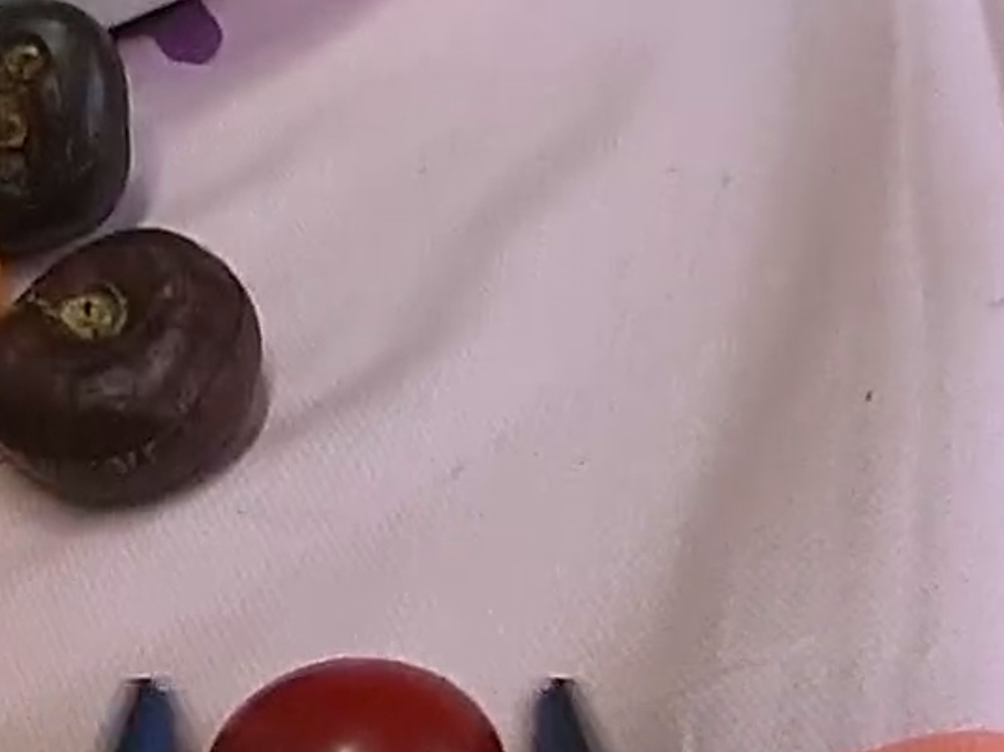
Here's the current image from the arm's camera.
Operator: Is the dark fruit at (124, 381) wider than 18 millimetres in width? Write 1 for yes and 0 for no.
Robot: 1
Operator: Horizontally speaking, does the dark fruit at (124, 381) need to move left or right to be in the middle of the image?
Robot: right
